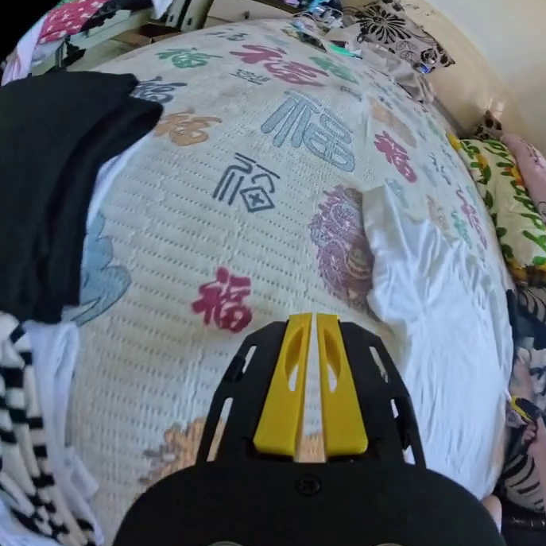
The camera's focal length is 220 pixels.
- What's the distance from my viewpoint to point x=188, y=448 in cm? Number only.
= 17.4
- I'd like to know the distance between point x=118, y=296 and point x=450, y=155. Give it in cm. Number only.
= 149.2
- So how much further back is point x=311, y=226 than point x=118, y=296, then in cm? Number only.
= 11.0
- Is point x=504, y=338 farther from the camera than point x=489, y=191?
= No.
- Is point x=406, y=195 less than 100 cm away from where the picture was taken?
= Yes.
